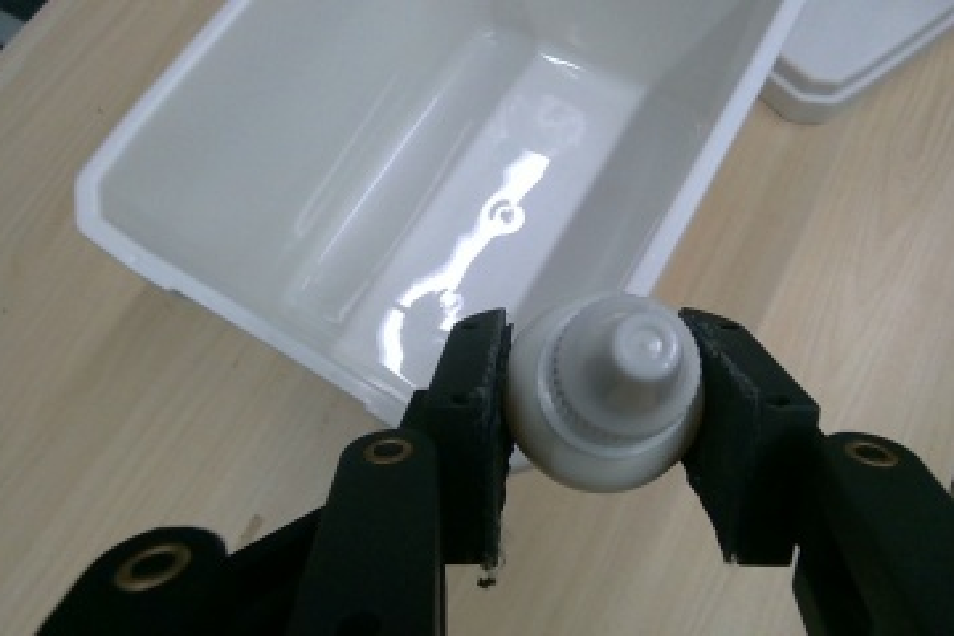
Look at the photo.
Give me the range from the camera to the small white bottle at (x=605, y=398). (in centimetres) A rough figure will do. 8 cm
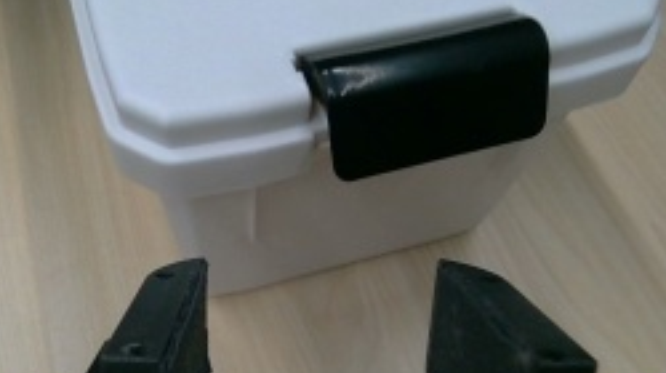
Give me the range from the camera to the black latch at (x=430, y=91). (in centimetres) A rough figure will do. 16 cm
